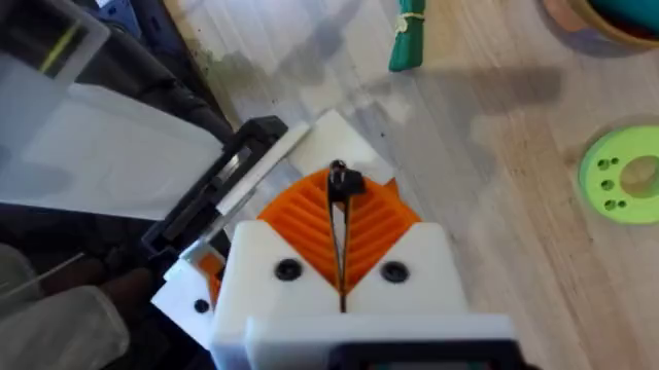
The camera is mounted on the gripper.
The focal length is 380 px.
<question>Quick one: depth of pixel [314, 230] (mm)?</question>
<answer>It's roughly 148 millimetres from the lens.</answer>
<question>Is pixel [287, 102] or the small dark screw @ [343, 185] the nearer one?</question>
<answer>Should be the small dark screw @ [343, 185].</answer>
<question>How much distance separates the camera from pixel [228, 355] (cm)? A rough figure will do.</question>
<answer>Close to 11 centimetres.</answer>
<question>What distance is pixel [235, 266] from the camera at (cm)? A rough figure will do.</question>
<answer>Roughly 13 centimetres.</answer>
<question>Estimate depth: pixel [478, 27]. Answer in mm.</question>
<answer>The depth is 354 millimetres.</answer>
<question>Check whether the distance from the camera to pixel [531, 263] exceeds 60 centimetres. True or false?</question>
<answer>False</answer>
